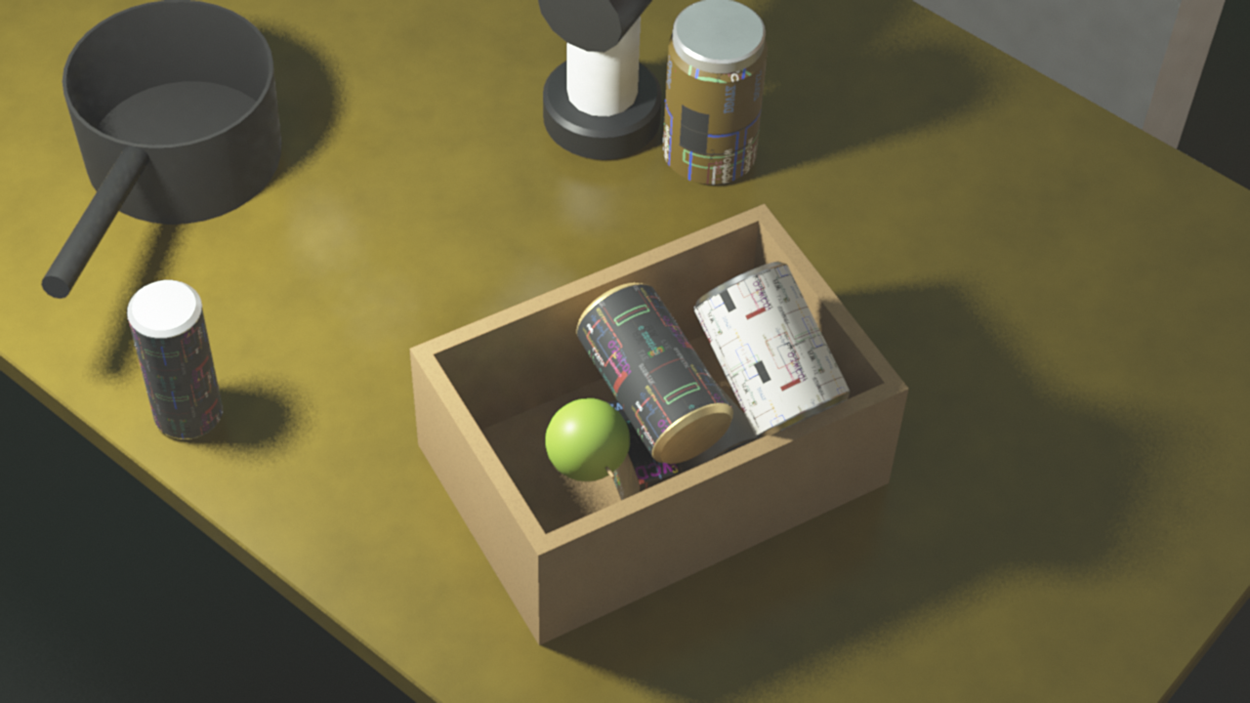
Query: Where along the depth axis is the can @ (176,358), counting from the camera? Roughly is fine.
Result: It's roughly 1.6 m from the lens.
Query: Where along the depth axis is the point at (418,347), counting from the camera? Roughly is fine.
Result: It's roughly 1.6 m from the lens.
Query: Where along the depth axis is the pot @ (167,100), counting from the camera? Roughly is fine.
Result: It's roughly 1.9 m from the lens.
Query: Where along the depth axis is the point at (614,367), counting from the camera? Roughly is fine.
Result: It's roughly 1.6 m from the lens.
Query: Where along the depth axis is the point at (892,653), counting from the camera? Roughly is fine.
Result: It's roughly 1.6 m from the lens.
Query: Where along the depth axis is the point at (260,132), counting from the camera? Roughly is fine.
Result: It's roughly 1.8 m from the lens.
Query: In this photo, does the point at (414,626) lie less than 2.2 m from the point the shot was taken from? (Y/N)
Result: Y
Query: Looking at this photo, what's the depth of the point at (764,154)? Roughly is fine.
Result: Approximately 1.9 m.
